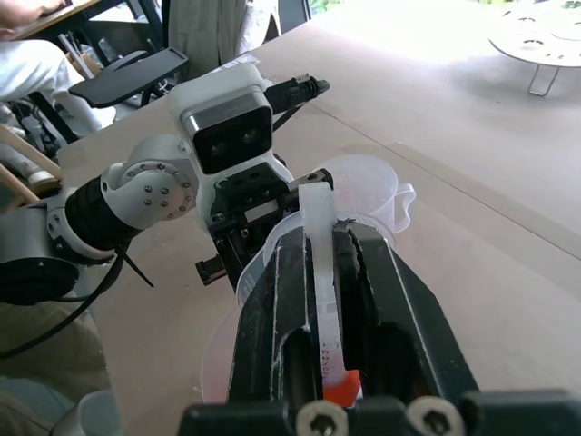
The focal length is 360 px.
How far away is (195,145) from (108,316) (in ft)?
0.96

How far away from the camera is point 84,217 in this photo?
28.2cm

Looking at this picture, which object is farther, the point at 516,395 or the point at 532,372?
the point at 532,372

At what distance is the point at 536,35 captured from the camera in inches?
20.01

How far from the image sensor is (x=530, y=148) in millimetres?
410

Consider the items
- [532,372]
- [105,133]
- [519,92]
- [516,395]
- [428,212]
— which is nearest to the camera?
[516,395]

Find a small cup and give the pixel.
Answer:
(368, 187)

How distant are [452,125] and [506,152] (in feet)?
0.26

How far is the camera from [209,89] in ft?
0.62

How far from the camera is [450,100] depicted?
0.50 meters

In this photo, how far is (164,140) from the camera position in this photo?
0.921 ft

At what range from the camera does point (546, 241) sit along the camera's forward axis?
332 millimetres

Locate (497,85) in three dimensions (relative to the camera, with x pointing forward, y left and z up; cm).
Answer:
(49.6, -30.0, 18.6)

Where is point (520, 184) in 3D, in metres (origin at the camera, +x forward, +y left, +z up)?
(0.380, -0.255, 0.036)

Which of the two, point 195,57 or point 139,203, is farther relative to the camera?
point 195,57

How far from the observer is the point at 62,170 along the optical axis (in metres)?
0.64

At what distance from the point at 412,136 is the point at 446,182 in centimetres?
9.4

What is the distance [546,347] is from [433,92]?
381mm
